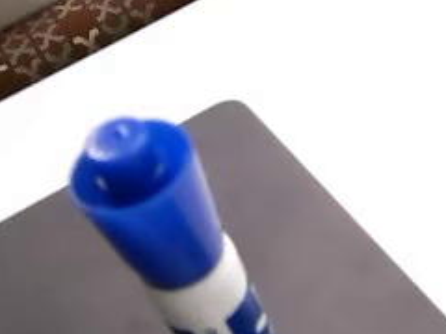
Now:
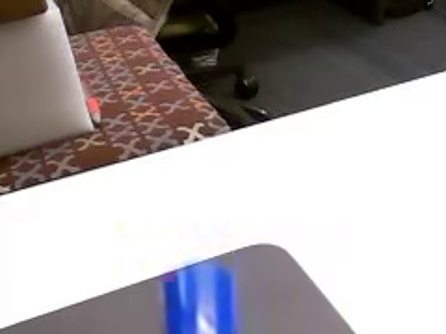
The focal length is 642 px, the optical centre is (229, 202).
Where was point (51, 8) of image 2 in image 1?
out of view
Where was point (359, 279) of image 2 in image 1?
[292, 117]
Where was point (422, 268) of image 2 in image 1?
[336, 102]
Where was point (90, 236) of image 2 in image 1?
[96, 116]
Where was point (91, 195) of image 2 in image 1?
[89, 82]
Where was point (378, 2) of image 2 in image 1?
out of view
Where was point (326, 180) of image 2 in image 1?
[266, 40]
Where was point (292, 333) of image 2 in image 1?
[248, 164]
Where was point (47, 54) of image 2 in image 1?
out of view
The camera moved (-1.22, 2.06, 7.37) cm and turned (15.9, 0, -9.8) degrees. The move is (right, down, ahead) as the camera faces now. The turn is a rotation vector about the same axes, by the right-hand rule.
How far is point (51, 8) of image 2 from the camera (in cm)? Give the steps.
Same point in image 1: out of view, so can't triangulate
Estimated depth: about 53.9 cm
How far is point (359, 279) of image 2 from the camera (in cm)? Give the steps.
Same point in image 1: (292, 117)
Lens distortion: small
Corrected for the turn = (292, 117) rotated by (-15.9, 0, 9.8) degrees = (291, 308)
Disparity in x = 291 - 359 = -68 px
Pixels from centre = 291 - 229 = 62 px
Depth = (focal length * move right - pixels from centre * move ahead) / disparity = (642 * (-1.22) - 62 * 7.37) / (-68) = (-783.24 - 456.94) / (-68) = -1240.18 / (-68) = 18.2 cm
